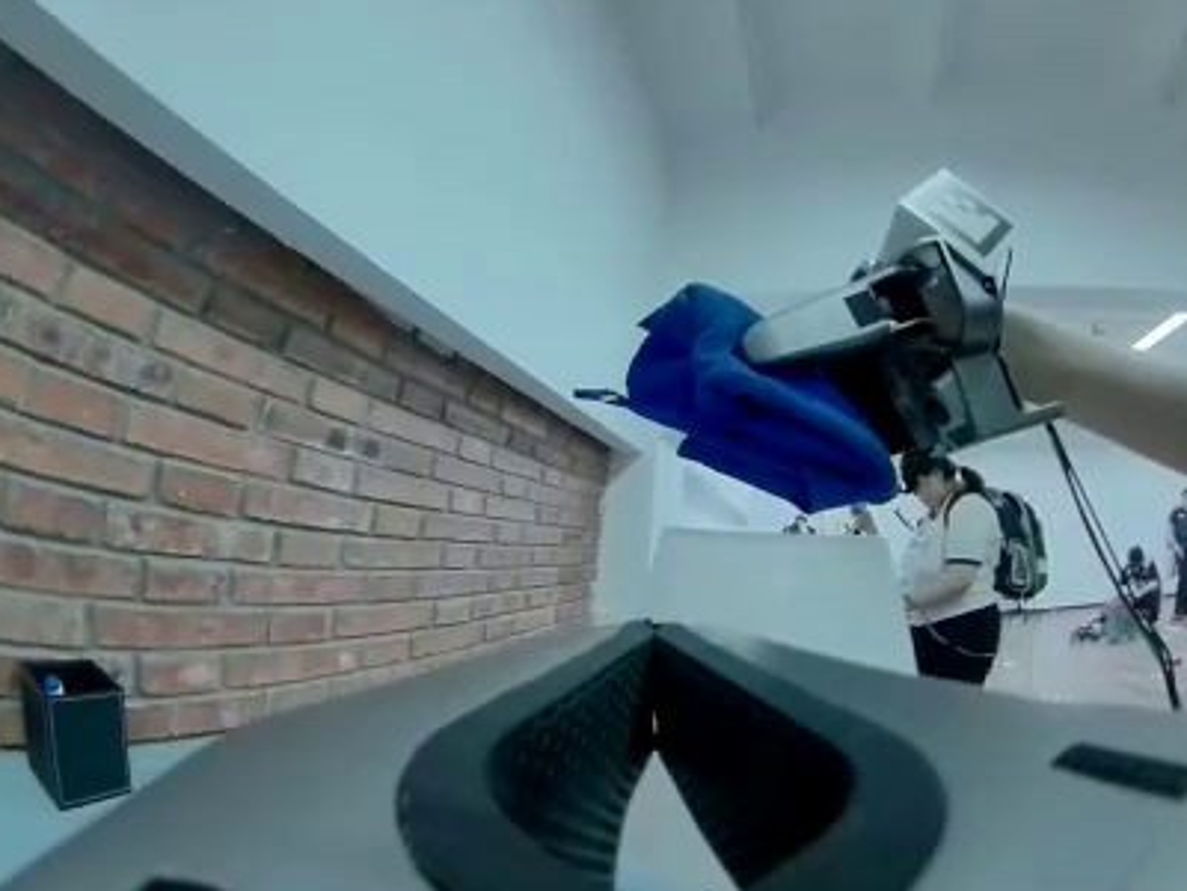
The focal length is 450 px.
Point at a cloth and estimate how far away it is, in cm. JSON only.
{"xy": [781, 435], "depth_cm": 21.4}
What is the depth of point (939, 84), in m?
1.84
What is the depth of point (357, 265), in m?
0.56
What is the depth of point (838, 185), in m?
1.93
